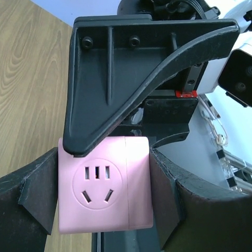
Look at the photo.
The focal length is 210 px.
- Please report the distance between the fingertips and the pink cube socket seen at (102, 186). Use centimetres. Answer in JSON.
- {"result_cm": 2.9}
